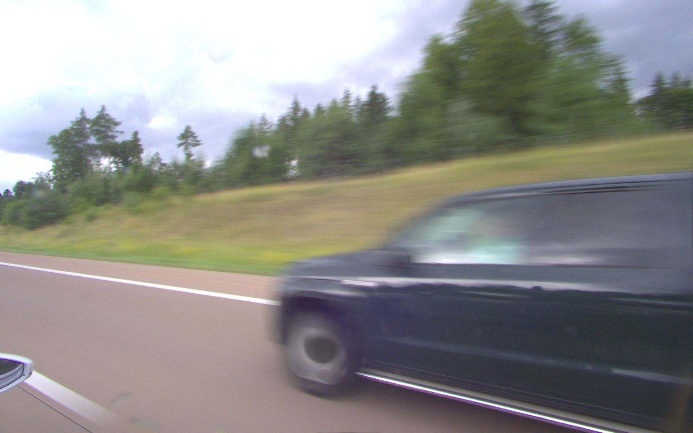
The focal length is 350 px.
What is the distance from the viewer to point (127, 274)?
37.8ft

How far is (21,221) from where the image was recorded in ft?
136

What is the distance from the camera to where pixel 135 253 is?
18.0 meters

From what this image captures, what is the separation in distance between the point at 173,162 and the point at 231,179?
11868mm

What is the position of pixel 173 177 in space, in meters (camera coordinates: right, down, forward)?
(-20.44, -5.20, 41.88)

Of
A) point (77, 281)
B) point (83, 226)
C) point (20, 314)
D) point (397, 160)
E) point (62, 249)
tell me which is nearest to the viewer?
point (20, 314)

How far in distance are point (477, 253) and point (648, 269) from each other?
1.09 metres

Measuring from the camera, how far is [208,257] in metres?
16.8

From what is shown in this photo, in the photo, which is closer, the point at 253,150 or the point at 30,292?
the point at 30,292

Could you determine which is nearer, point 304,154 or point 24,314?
point 24,314

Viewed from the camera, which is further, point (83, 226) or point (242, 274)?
point (83, 226)

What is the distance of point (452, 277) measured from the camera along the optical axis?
2586 mm

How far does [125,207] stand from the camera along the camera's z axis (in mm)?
31136

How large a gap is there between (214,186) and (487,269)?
131ft

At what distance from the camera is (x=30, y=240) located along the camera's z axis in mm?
29984

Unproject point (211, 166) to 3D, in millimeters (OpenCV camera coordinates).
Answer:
(-15504, -6202, 40501)

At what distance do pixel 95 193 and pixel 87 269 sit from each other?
47218 mm

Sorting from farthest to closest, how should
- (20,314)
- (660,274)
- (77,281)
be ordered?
(77,281), (20,314), (660,274)

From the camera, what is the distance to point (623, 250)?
2.38 metres

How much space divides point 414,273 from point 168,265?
13.7 meters

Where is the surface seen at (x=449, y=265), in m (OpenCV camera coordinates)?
(0.77, 0.31, 2.67)

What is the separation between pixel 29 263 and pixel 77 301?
1089cm

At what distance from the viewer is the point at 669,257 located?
197cm
